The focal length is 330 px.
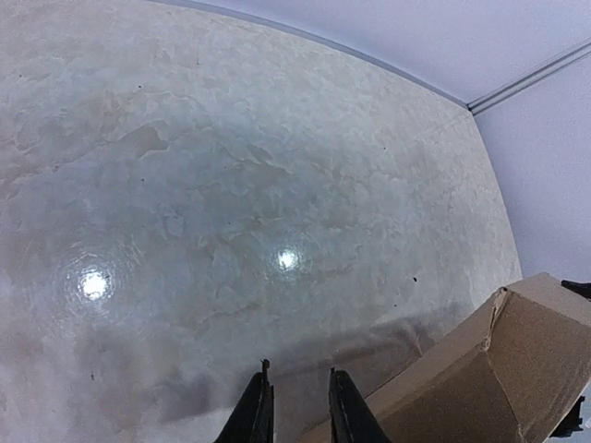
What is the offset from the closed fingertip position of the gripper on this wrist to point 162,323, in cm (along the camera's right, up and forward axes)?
(-10.0, -2.4, 12.4)

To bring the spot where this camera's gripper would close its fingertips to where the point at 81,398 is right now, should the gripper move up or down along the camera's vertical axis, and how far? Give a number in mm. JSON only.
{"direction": "down", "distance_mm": 71}

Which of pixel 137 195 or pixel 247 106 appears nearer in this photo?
pixel 137 195

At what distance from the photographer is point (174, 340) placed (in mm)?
220

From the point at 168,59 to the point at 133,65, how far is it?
39 millimetres

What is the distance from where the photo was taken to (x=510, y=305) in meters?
0.12

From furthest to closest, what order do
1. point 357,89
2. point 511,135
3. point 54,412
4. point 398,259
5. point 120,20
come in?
point 511,135 → point 357,89 → point 398,259 → point 120,20 → point 54,412

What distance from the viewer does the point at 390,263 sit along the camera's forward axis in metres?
0.38

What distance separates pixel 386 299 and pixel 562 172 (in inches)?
25.20

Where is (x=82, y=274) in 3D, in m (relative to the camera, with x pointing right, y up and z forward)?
(-0.152, -0.037, 0.195)

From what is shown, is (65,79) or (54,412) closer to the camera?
(54,412)

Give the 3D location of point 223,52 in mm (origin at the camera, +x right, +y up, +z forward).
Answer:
(-81, 190, 326)

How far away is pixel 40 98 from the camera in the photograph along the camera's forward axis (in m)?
0.20

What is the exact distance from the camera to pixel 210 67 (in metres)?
0.31

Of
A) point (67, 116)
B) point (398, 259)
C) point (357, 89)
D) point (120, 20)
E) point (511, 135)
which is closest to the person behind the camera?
point (67, 116)

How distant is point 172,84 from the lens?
27.9 centimetres

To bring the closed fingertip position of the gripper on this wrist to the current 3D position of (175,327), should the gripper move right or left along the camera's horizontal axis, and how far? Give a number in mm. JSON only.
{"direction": "left", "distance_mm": 91}

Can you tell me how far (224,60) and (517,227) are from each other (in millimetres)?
785

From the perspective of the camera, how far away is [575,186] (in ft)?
1.90

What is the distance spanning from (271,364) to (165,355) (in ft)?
0.30

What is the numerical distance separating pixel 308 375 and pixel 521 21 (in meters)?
0.70

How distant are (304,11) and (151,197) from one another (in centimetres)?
35.7

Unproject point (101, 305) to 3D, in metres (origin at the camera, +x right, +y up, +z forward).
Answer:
(-0.138, -0.059, 0.197)

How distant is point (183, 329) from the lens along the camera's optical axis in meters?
0.23

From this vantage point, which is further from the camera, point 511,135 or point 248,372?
point 511,135

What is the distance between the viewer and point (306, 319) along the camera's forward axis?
11.39 inches

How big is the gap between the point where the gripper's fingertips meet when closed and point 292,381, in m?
0.19
